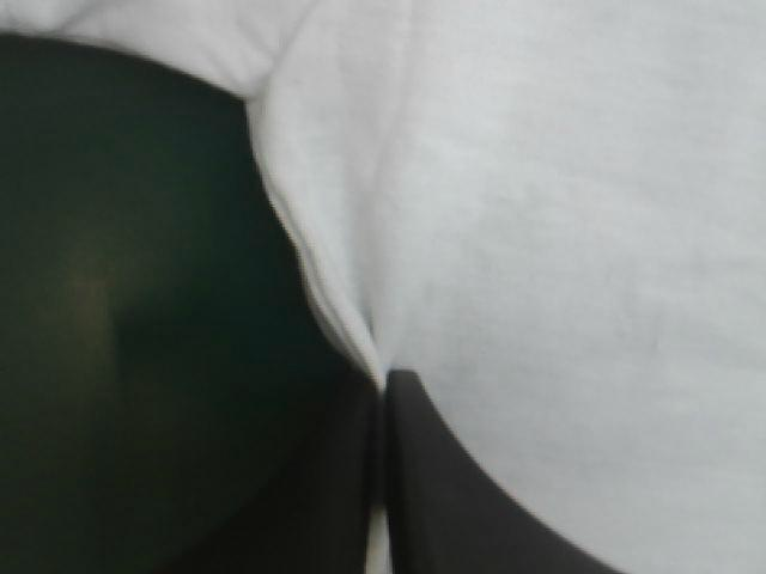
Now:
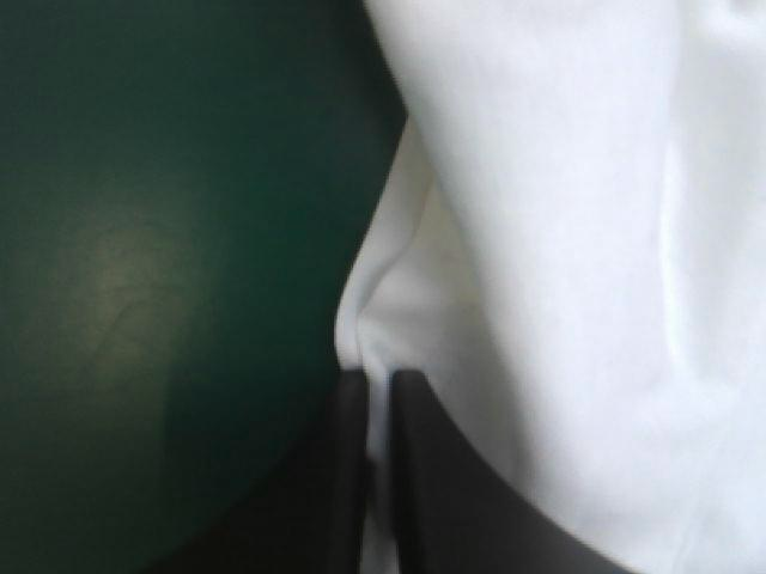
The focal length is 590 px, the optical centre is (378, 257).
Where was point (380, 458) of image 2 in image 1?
moved
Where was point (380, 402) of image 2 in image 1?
moved
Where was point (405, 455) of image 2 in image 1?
on the gripper
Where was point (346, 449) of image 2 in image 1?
on the gripper
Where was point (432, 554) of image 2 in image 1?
on the gripper
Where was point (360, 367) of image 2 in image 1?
moved
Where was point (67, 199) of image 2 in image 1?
out of view
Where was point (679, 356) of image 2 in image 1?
out of view
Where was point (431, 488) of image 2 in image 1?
on the gripper
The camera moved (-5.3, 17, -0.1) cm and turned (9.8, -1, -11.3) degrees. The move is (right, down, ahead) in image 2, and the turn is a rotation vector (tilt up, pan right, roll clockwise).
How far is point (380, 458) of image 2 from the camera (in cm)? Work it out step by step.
Match in image 1: it moved, so can't triangulate
Depth: about 11.4 cm
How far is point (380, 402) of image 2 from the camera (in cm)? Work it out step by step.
Match in image 1: it moved, so can't triangulate
Depth: about 11.5 cm
